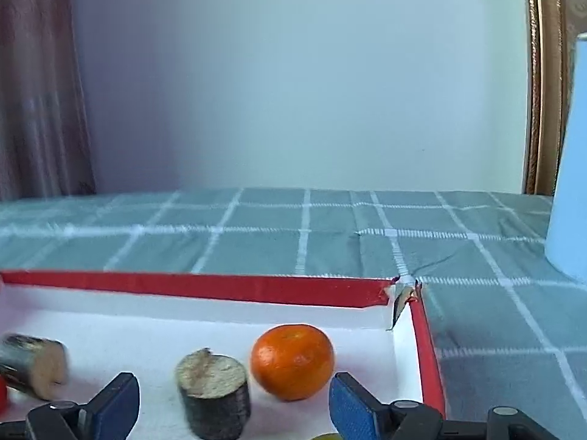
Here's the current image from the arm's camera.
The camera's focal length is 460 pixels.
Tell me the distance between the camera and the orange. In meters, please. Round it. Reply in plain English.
Estimated at 0.22 metres.
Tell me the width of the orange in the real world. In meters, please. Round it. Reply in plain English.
The orange: about 0.04 metres.
